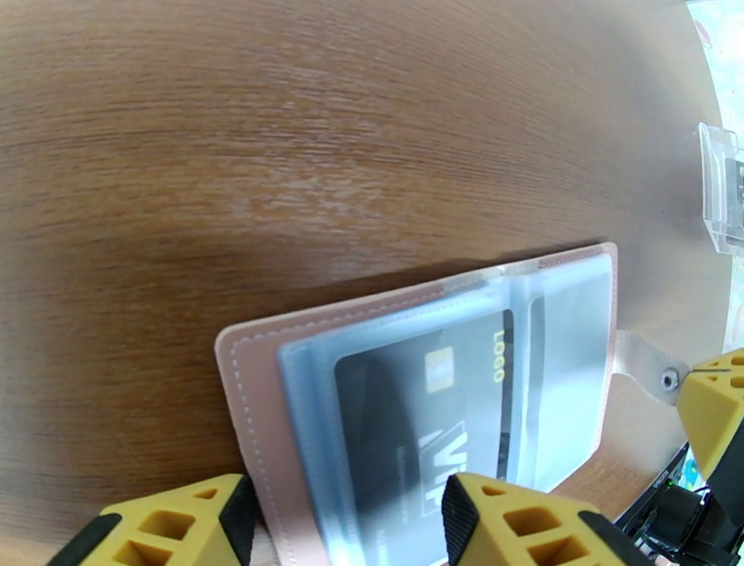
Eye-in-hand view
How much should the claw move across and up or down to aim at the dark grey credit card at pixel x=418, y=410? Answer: 15 mm right, 10 mm up.
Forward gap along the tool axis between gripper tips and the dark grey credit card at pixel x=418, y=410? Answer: About 18 mm.
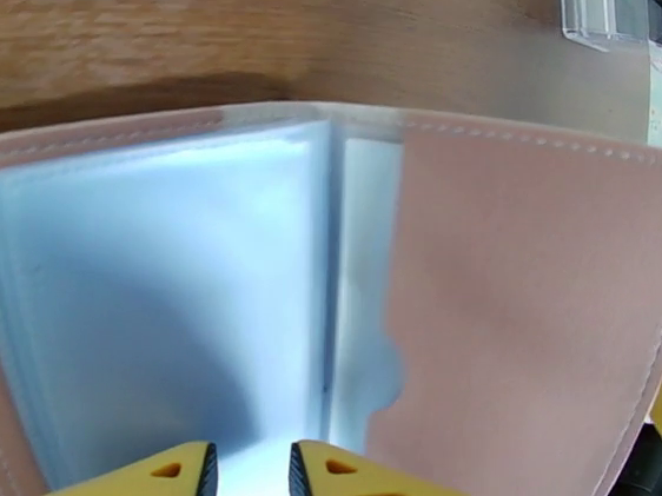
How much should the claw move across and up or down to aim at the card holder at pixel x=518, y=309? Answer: 41 mm right, 36 mm up.
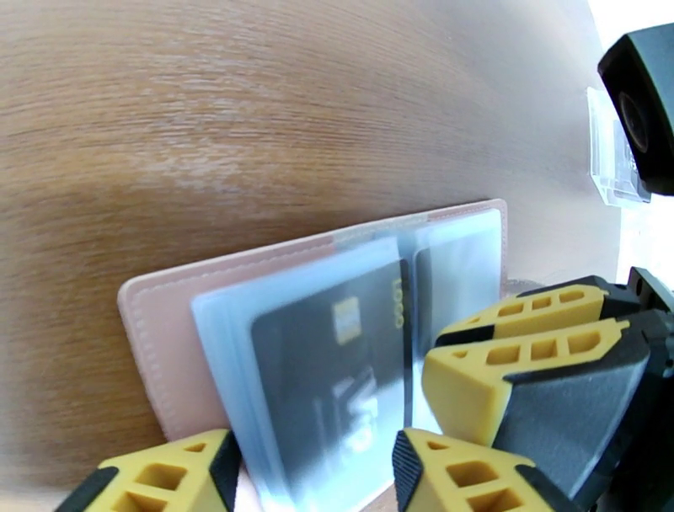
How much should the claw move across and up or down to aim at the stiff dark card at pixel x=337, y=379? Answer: 3 mm right, 9 mm up.
